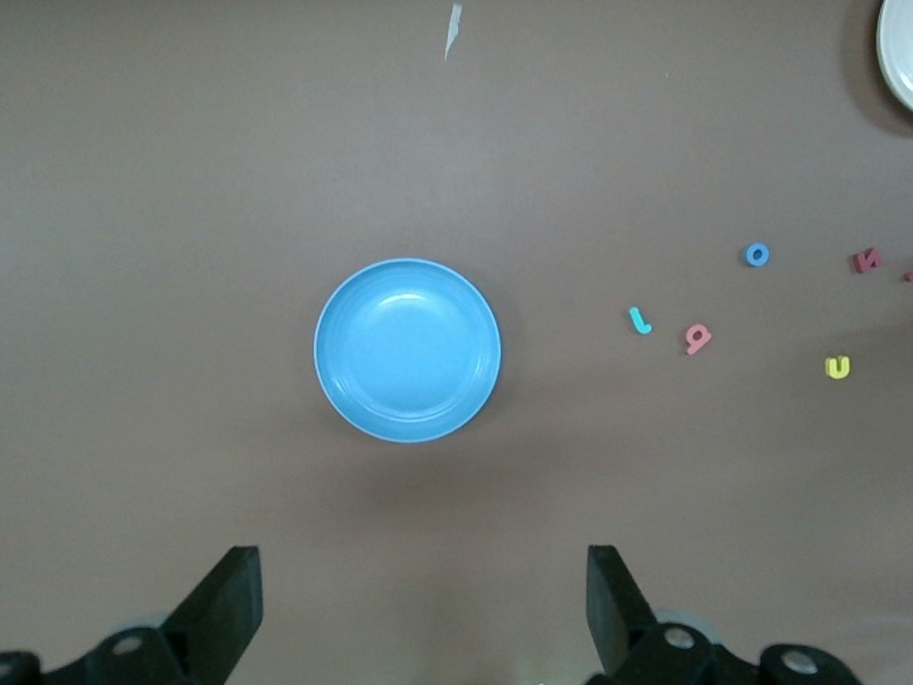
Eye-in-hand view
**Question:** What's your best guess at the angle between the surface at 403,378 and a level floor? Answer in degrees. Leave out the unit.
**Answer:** 2

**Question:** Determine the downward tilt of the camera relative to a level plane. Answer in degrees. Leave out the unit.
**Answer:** 82

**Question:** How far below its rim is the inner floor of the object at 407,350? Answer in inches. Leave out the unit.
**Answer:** 0.7

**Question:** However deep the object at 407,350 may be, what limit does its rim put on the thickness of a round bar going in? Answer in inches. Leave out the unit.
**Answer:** 7.2

